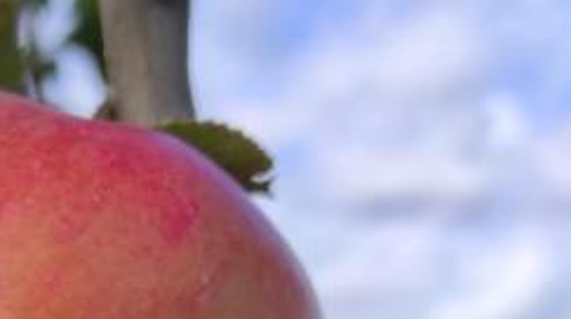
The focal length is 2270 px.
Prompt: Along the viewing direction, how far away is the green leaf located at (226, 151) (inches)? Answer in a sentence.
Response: Relative to the camera, the green leaf located at (226, 151) sits at a depth of 12.6in.

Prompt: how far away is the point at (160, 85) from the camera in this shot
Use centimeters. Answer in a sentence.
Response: The camera is separated from the point at (160, 85) by 33.1cm.

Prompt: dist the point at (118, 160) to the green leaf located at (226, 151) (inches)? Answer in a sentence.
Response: From the point at (118, 160) to the green leaf located at (226, 151) it is 1.5in.

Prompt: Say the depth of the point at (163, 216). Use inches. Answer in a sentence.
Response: The distance between the lens and the point at (163, 216) is 11.2in.

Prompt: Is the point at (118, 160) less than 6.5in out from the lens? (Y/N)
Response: N

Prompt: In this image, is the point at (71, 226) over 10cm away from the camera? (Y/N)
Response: Y

